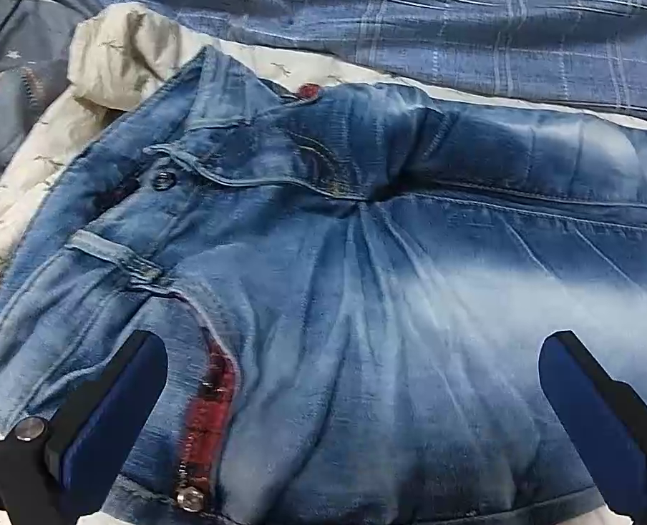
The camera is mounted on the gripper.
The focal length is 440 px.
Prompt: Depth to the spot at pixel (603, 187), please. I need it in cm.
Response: About 27.6 cm.

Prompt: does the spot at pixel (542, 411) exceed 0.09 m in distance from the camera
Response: yes

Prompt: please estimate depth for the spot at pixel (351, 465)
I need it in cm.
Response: Depth: 15.7 cm.

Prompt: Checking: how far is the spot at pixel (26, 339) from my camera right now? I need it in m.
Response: Somewhere near 0.156 m.

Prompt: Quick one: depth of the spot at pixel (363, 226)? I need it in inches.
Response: The depth is 10.0 in.

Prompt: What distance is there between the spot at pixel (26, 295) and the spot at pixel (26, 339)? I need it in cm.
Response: I get 2.0 cm.

